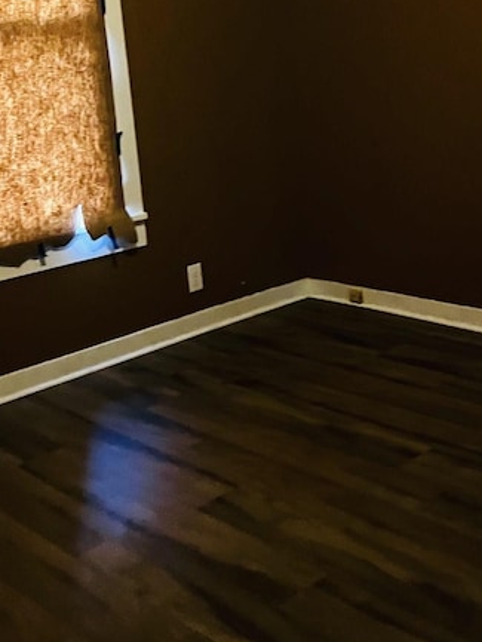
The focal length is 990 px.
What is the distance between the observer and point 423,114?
395 centimetres

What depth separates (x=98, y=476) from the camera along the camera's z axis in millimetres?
3040

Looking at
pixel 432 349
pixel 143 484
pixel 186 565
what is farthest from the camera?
pixel 432 349

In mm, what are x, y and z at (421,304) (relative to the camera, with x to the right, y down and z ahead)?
(760, -72, 4194)

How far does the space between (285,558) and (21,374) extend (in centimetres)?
159

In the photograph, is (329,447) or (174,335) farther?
(174,335)

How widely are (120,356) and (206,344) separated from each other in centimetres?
36

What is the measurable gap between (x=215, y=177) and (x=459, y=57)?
3.72 ft

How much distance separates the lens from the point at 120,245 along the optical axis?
3916mm

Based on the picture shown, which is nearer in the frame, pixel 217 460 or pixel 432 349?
pixel 217 460

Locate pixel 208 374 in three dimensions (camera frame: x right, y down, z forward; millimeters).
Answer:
(-124, 199, 3803)

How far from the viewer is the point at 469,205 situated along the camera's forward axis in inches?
154

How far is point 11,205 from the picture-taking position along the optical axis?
3.53 meters

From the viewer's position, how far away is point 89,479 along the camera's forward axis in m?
3.02

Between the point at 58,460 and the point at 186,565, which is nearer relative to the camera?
the point at 186,565

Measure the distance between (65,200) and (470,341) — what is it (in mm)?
1640

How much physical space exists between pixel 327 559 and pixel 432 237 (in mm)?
1928

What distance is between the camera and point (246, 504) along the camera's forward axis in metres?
2.78

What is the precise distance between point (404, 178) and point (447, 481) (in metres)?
1.67

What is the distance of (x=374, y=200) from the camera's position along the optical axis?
426 cm

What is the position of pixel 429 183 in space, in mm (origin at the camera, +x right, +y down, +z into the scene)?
(767, -563, 4019)

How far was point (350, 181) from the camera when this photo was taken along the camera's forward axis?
14.2 feet

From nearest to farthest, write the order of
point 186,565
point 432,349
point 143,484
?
1. point 186,565
2. point 143,484
3. point 432,349
